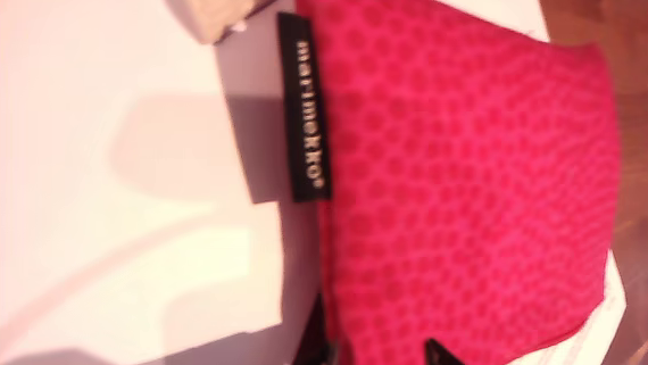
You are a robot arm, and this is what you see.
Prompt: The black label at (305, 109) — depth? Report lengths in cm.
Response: I'd estimate 13.9 centimeters.

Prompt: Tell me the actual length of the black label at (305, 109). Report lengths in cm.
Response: I make the black label at (305, 109) about 4.9 centimeters.

